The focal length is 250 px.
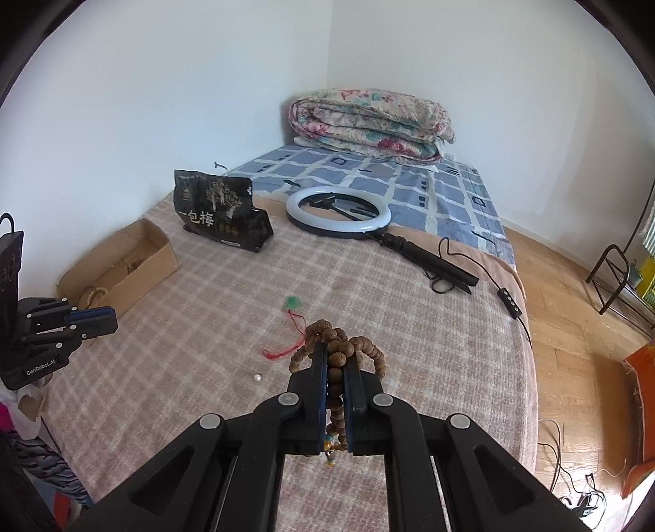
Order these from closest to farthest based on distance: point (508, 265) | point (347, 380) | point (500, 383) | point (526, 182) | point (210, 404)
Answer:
point (347, 380)
point (210, 404)
point (500, 383)
point (508, 265)
point (526, 182)

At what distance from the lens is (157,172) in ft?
1.852

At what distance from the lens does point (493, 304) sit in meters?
0.412

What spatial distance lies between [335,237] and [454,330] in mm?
298

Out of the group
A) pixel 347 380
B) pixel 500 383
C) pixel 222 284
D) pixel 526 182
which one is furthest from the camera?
pixel 526 182

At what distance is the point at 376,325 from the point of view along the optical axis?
1.202 ft

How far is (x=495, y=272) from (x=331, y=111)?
956 mm

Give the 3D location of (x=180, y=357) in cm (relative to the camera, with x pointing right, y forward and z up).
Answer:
(-20.9, 29.9, -10.4)

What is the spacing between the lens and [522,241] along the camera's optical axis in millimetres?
1297

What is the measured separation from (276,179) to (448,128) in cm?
75.1

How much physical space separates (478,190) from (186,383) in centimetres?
122.3

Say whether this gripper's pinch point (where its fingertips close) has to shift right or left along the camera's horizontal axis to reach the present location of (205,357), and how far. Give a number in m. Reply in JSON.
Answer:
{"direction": "left", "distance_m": 0.171}

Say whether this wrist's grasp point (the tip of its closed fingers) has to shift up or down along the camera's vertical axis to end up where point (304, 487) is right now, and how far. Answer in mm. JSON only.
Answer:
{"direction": "down", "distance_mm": 181}

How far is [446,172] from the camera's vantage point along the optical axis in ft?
3.422

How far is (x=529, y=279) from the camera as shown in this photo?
1.021m

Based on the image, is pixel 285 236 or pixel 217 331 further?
pixel 285 236

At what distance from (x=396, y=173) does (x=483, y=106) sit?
857mm

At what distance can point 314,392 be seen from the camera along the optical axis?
0.080 m

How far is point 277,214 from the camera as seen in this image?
22.76 inches

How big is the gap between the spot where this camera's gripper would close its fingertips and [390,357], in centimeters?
22.5

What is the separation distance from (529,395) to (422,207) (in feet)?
1.979

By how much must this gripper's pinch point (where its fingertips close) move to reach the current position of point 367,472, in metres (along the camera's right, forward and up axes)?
(0.040, 0.090, -0.171)

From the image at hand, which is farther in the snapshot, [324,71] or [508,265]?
[324,71]

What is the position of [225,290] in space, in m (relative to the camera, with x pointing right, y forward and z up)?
(-0.173, 0.396, -0.012)

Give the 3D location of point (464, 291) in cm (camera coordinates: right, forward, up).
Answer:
(25.9, 43.2, -1.5)

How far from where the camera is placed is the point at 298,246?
1.606 ft

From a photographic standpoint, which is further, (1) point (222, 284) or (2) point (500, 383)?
(1) point (222, 284)
